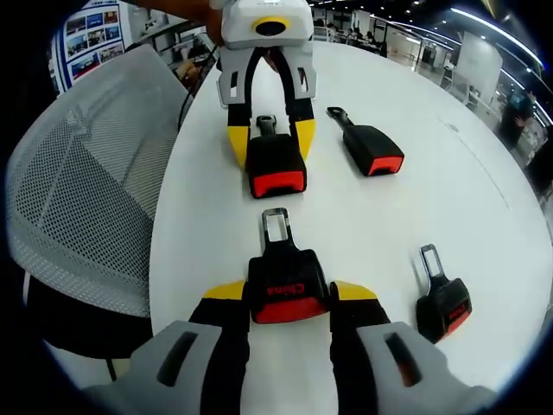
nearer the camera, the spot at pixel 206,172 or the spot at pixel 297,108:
the spot at pixel 297,108
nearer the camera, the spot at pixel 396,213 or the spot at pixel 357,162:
the spot at pixel 396,213
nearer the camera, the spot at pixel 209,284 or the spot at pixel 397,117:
the spot at pixel 209,284
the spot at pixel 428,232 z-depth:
0.147 metres
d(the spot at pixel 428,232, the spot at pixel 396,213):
0.046 metres
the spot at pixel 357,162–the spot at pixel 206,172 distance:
0.176 metres
